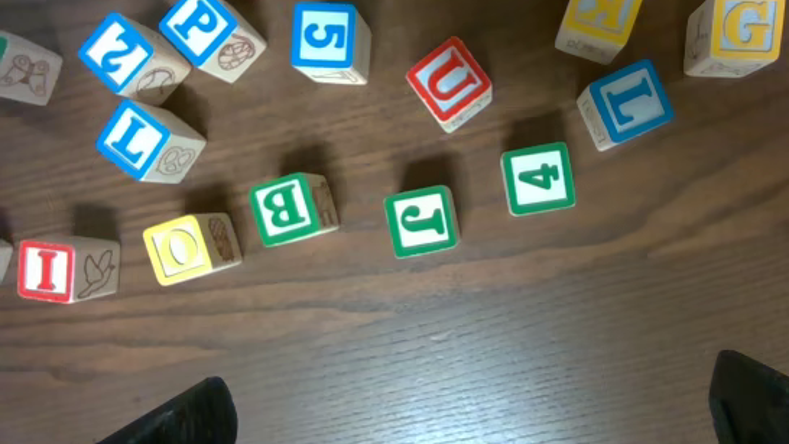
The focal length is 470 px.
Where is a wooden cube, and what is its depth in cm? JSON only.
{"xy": [191, 243], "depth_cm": 23.0}
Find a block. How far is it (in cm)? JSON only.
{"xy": [737, 22], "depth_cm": 20.6}
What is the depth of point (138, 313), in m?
0.266
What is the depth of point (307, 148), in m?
0.253
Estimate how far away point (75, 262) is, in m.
0.236
